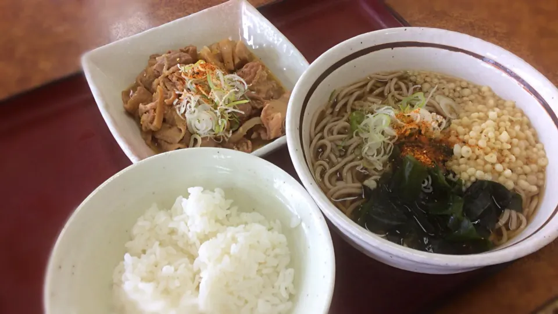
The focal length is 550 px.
Taking depth into account, the soba noodle at (458, 125) and the wakame seaweed at (433, 209) are 64 mm apart.
By my estimate, the surface at (396, 214) is 317 mm from the camera.
The surface at (342, 95) and the surface at (249, 138) are 87 mm apart.
In camera coordinates, the soba noodle at (458, 125) has a depth of 350 mm.
Seen from the camera, the wakame seaweed at (433, 209) lies at a depth of 319 mm.
